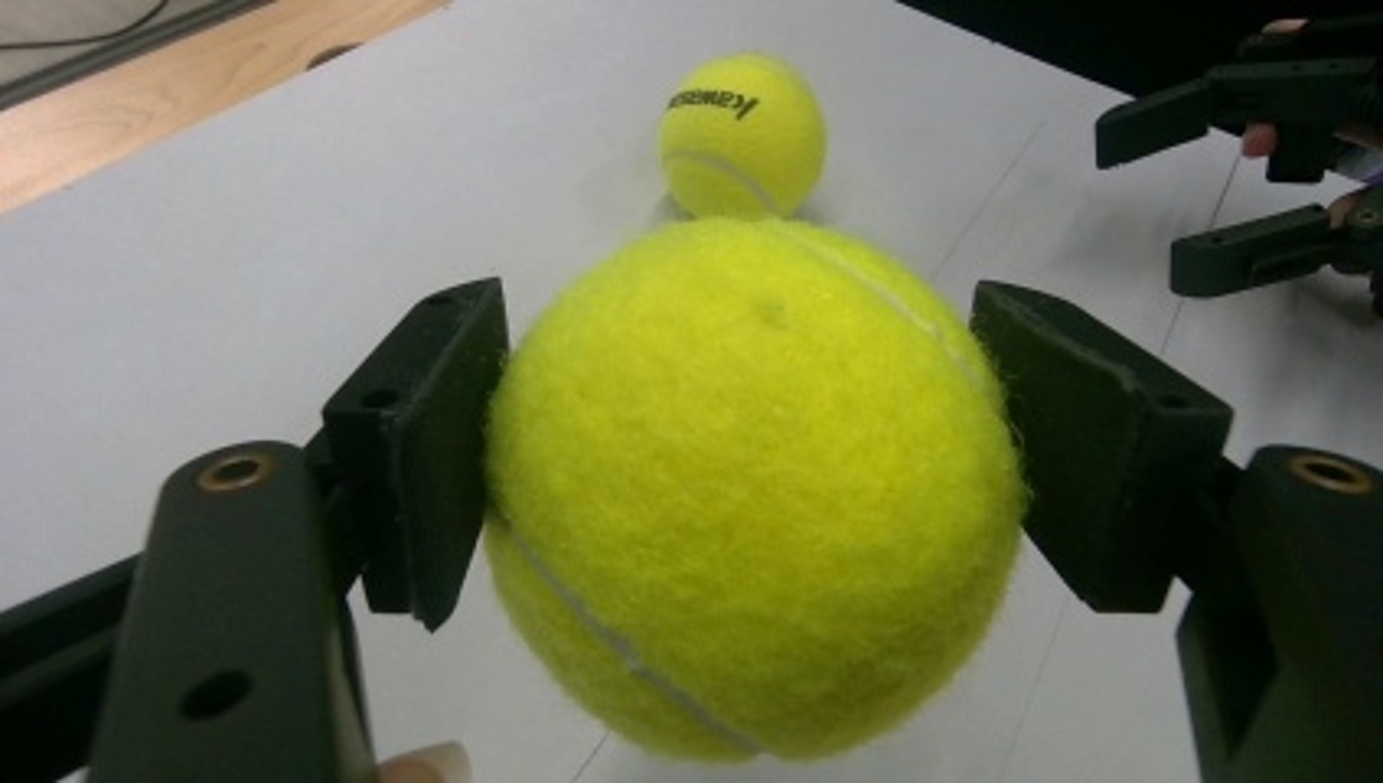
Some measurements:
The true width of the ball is 7 centimetres.
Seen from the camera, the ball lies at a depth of 8 centimetres.
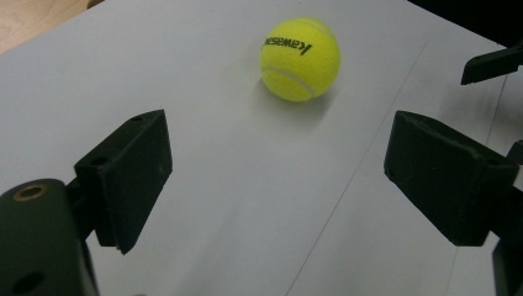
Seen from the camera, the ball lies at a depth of 20 centimetres.
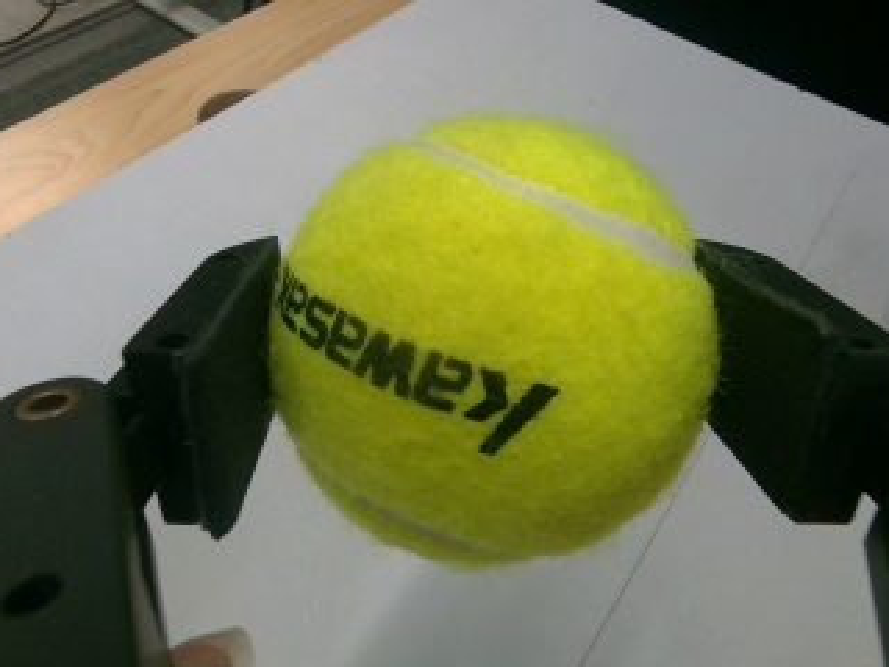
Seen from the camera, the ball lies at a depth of 8 centimetres.
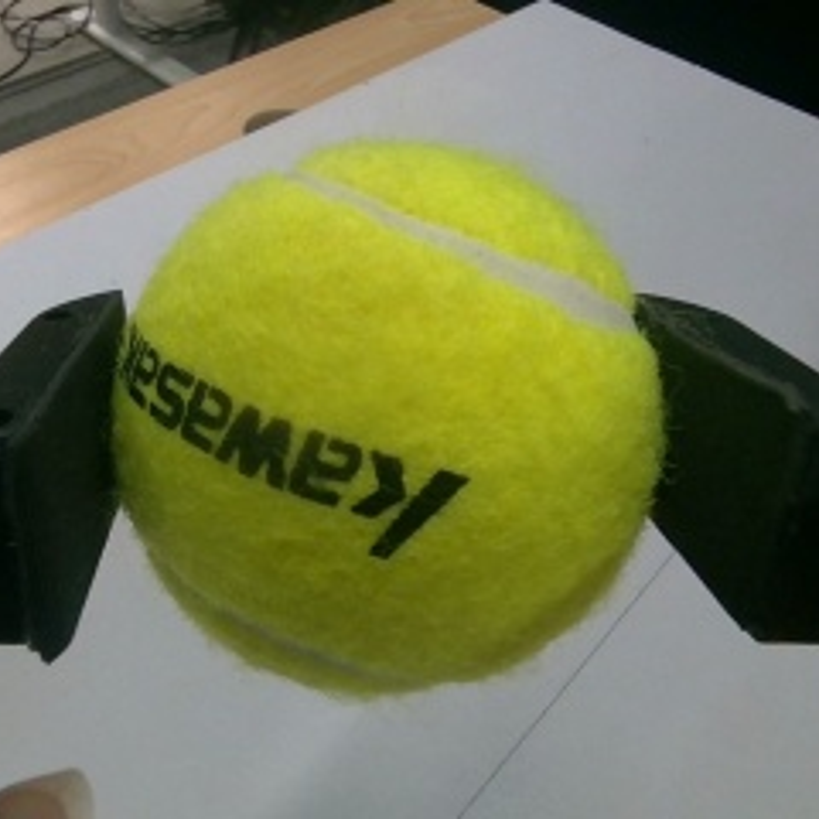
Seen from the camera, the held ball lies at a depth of 8 centimetres.
